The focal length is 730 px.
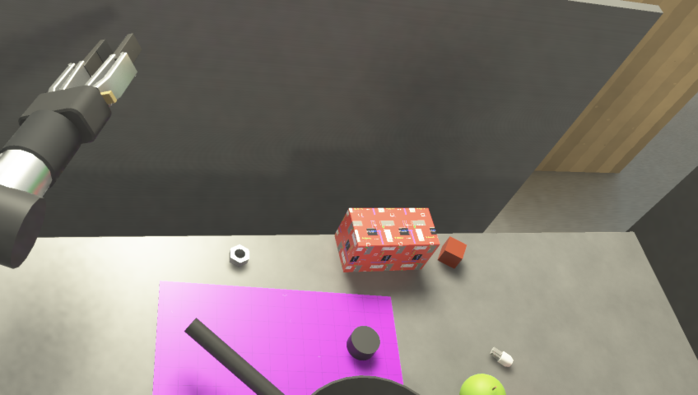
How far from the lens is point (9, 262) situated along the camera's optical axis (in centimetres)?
65.5

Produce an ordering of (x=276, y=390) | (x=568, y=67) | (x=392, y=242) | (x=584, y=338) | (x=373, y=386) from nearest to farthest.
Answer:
1. (x=276, y=390)
2. (x=373, y=386)
3. (x=392, y=242)
4. (x=584, y=338)
5. (x=568, y=67)

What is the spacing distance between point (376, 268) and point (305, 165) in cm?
41.8

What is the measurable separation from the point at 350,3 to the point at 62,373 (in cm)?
67.0

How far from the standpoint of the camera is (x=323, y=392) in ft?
3.011

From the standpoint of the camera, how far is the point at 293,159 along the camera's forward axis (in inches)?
56.35

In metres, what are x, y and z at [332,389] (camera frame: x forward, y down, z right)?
(0.926, 0.244, -0.021)

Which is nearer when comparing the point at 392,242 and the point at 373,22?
the point at 392,242

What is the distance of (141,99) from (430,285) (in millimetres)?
563

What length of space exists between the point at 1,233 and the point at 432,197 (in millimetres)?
1130

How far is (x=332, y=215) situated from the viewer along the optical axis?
1.632 metres

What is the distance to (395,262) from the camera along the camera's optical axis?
1.096 meters

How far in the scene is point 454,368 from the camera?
1.048 meters

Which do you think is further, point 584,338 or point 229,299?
point 584,338

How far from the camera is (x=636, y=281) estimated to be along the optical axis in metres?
1.266

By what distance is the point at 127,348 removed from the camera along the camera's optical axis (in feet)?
3.005

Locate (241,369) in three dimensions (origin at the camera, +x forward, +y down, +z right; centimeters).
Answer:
(88.1, 20.8, -13.0)
